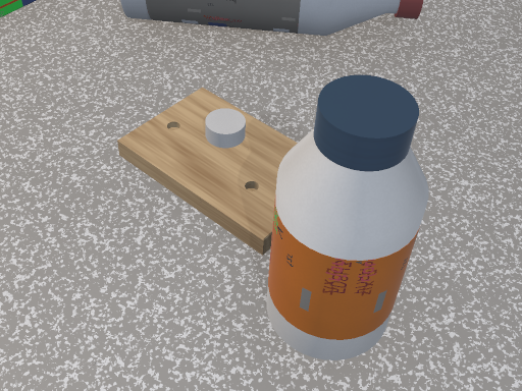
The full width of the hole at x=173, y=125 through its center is 0.7 cm.
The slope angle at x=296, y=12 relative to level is 84 deg.
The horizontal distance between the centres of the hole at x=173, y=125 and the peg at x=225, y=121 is 2.7 cm.
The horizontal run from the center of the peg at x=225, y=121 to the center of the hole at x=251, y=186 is 3.8 cm.
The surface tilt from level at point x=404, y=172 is 60 deg.
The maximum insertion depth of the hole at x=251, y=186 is 0.5 cm.
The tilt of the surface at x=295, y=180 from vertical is 30 deg.
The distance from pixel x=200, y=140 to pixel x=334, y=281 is 13.1 cm.
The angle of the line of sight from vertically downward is 44 deg.
